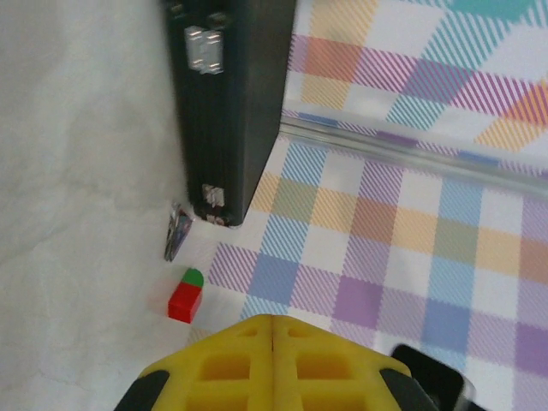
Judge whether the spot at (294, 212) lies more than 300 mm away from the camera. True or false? True.
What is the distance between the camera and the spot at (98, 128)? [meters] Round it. Somewhere near 0.21 m.
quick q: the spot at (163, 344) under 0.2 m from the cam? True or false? False.
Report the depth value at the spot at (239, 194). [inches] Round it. I'd estimate 15 in.
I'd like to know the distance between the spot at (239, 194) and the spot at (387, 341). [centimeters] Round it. Roughly 47 cm in a straight line.
